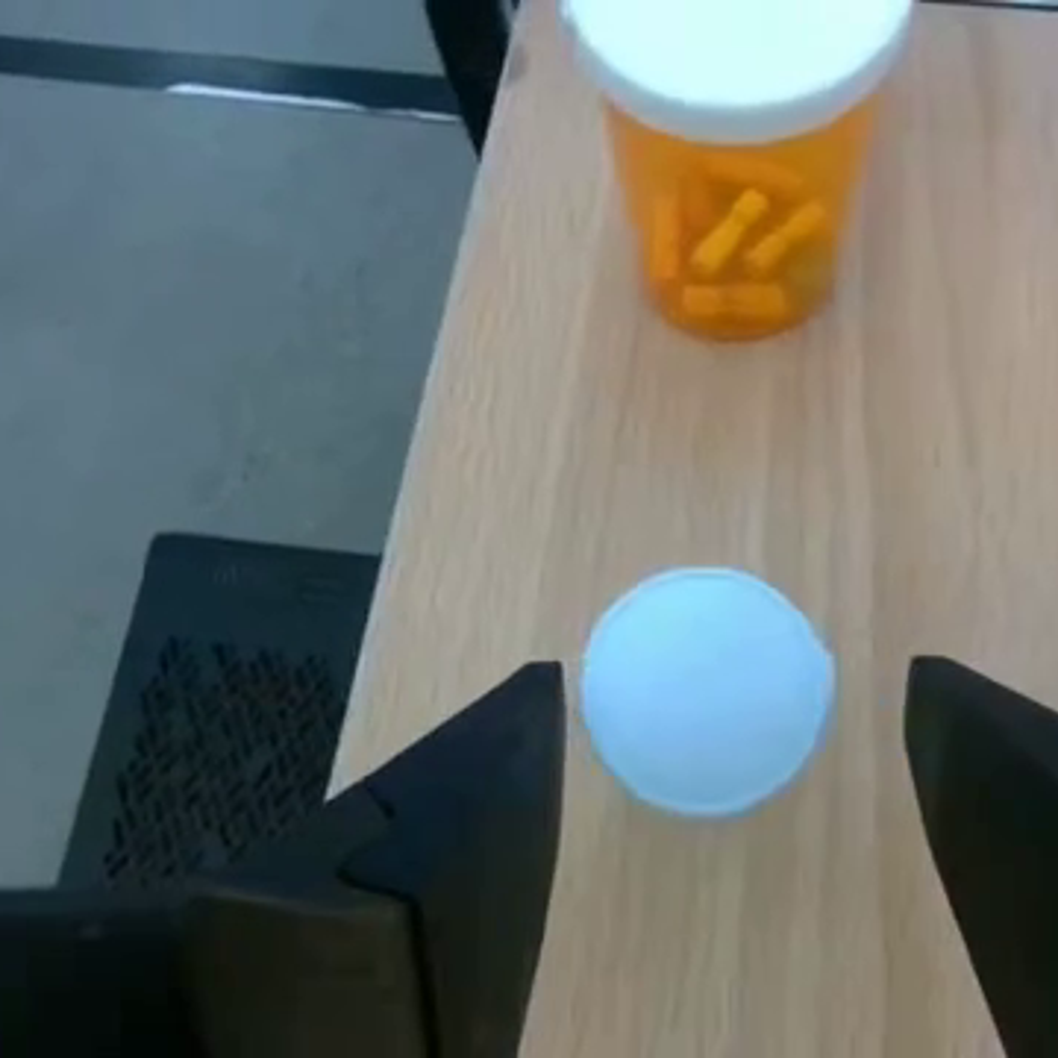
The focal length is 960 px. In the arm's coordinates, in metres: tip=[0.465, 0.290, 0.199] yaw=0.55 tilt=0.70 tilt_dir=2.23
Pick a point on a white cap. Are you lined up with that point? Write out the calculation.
White cap: at (733, 72)
Where the gripper would land if lowered straight down: (739, 752)
Offset right in the image: about 0.002 m
Offset up in the image: about 0.069 m
Image right, in the arm's axes = (cos(yaw), sin(yaw)) = (cos(0.55), sin(0.55)) = (0.853, 0.523)
Image up, in the arm's axes = (-sin(yaw), cos(yaw)) = (-0.523, 0.853)
Move = offset right * image right + offset up * image up = 0.002 * (0.853, 0.523) + 0.069 * (-0.523, 0.853) = (-0.034, 0.060) m
Goal = tip + move = (0.465, 0.290) + (-0.034, 0.060) = (0.431, 0.350) m
Length of the move = sqrt((-0.034)^2 + 0.060^2) = 0.069 m
Lined up (within 0.02 m)? 0.069 >= 0.02, so no
